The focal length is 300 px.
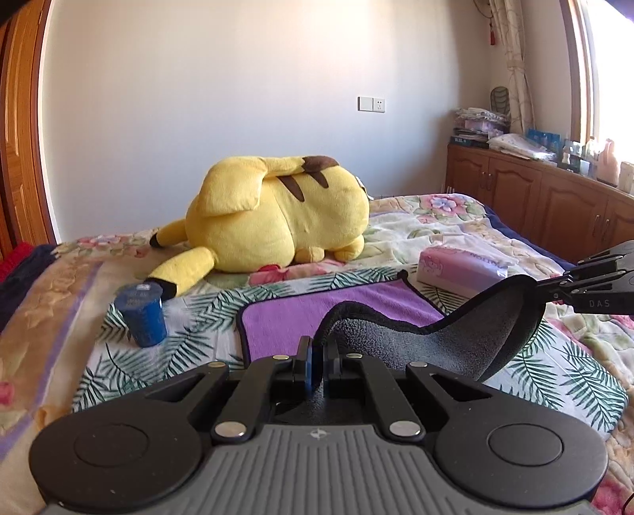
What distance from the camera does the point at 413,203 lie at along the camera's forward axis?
94.7 cm

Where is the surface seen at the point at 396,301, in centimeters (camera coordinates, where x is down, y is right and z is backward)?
(4.1, 11.2, -42.7)

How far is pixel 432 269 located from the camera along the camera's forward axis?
0.471 metres

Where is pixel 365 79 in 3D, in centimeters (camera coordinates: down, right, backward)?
(-109.2, 25.4, -138.3)

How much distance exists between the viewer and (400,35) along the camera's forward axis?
1.285 meters

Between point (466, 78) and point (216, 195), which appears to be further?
point (466, 78)

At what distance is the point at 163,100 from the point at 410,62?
1.412 m

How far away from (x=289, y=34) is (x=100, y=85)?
40.62 inches

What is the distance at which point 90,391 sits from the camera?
24.2 centimetres

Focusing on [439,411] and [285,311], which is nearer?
[439,411]

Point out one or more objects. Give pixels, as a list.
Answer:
- bed (47, 317)

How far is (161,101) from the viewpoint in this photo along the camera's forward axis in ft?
3.713

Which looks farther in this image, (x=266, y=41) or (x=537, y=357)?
(x=266, y=41)

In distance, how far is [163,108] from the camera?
115.5 centimetres

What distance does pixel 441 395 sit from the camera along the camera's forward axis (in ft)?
0.234

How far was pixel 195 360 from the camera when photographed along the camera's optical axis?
319mm

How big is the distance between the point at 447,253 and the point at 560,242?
1.094 m

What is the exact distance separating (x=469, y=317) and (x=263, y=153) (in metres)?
1.442
